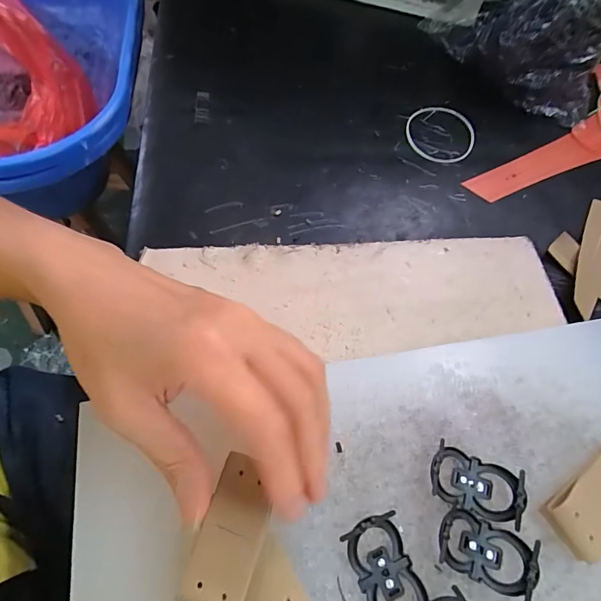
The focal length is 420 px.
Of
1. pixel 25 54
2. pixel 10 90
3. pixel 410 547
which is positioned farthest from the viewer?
pixel 10 90

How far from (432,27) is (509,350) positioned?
1.426 feet

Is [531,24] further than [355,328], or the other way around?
[531,24]

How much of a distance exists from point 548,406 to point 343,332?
0.128 m

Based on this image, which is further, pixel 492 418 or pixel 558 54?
pixel 558 54

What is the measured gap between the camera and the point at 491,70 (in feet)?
1.363

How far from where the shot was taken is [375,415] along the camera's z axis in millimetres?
232

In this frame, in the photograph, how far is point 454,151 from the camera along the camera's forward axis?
0.402 metres

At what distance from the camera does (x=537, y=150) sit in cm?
41.5

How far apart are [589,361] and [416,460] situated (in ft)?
0.445

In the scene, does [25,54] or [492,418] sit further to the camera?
[25,54]

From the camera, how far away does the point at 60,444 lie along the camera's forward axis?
327 millimetres

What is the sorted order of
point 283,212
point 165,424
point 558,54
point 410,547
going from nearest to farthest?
point 165,424, point 410,547, point 283,212, point 558,54

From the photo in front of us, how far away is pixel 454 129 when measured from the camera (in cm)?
42.0

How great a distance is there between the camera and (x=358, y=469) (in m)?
0.217

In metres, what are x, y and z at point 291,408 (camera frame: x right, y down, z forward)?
(-0.004, 0.043, 0.166)

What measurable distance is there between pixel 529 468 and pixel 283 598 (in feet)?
0.475

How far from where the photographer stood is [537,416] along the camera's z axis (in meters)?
0.240

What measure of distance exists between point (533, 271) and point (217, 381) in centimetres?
27.0

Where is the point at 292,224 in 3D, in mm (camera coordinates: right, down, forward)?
(-6, -63, 344)

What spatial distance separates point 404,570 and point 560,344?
16.7 cm

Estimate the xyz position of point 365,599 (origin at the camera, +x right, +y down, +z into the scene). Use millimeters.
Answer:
(30, 136, 189)

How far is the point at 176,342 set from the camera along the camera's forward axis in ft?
0.513
